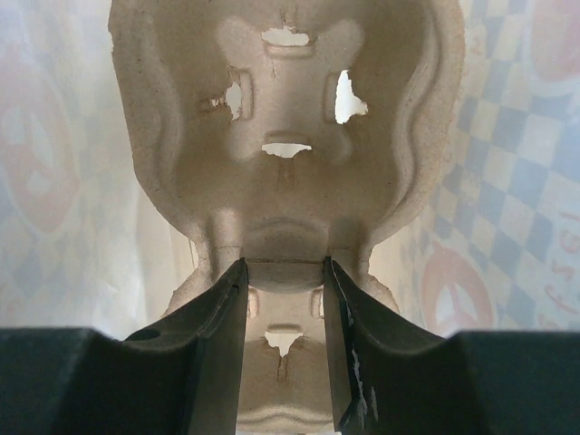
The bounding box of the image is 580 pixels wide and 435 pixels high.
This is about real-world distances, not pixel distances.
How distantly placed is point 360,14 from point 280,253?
0.089m

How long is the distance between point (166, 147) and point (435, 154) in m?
0.090

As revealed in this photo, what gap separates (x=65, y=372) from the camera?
3.2cm

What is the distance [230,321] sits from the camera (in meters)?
0.095

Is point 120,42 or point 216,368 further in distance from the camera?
point 120,42

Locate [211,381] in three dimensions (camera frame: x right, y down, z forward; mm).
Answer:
(-16, 33, 74)

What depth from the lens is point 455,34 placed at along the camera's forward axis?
0.331 ft

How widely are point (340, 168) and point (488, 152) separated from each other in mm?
185

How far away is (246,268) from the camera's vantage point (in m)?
0.136

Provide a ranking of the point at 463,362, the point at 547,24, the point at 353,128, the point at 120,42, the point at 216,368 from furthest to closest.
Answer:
the point at 547,24
the point at 353,128
the point at 120,42
the point at 216,368
the point at 463,362

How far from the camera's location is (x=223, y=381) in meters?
0.086

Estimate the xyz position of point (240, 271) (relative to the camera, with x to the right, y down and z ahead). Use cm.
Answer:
(-1.8, 1.8, 12.7)

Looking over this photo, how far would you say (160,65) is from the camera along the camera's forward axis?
0.107m

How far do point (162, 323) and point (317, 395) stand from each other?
0.124 meters

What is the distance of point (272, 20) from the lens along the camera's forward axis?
12.6 cm

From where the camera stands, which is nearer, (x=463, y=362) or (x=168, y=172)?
(x=463, y=362)

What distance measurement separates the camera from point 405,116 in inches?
4.46
